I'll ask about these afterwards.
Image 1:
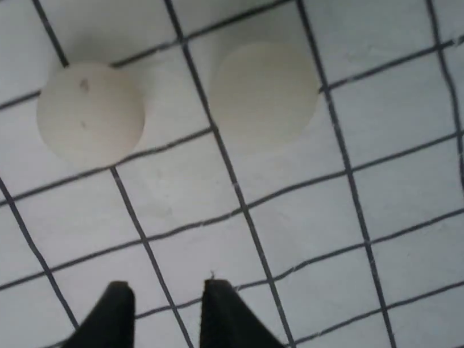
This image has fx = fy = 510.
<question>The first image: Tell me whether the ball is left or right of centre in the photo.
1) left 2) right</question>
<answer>1</answer>
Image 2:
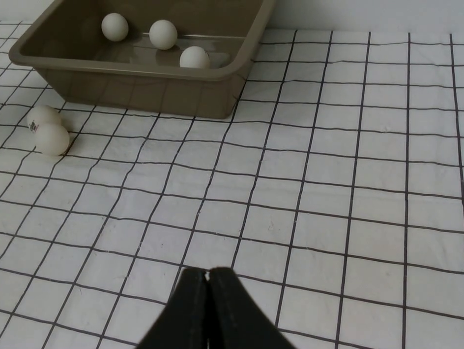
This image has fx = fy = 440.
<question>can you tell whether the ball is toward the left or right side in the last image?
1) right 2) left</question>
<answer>2</answer>
